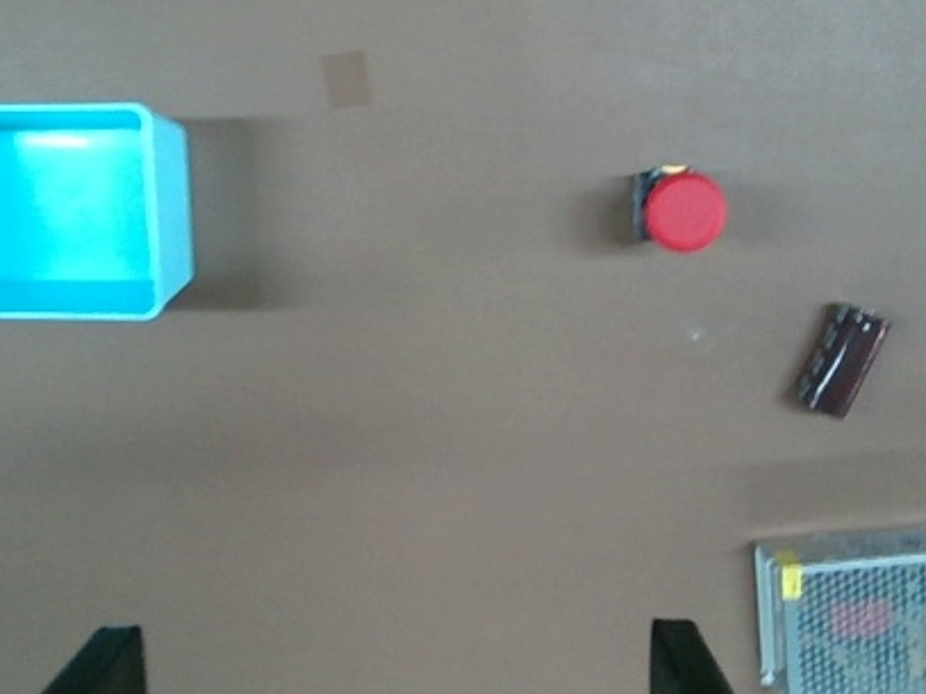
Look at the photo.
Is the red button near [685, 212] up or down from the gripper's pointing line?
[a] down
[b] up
b
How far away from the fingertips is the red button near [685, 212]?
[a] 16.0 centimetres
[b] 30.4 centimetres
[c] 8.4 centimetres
b
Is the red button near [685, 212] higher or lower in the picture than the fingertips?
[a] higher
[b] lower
a
